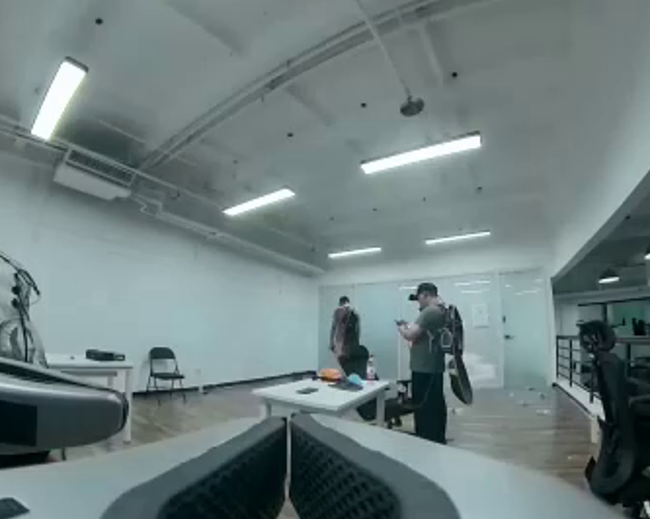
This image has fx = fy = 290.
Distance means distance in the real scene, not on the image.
Question: Estimate the distance that separates the spot at <69, 420> and the spot at <377, 86>. Use a full sentence.
Answer: From the spot at <69, 420> to the spot at <377, 86> it is 3.56 meters.

Question: What depth would a depth sensor at the camera report for the spot at <69, 420>? Use a full sentence.
Answer: The depth of the spot at <69, 420> is 0.09 meters.

Question: Estimate how far from the lens the spot at <377, 86> is. Use a full sentence.
Answer: From the viewpoint of this photo, the spot at <377, 86> is 2.99 meters away.

Question: Estimate the distance from the camera to the spot at <219, 291>. Use a full sentence.
Answer: The camera is separated from the spot at <219, 291> by 5.31 meters.

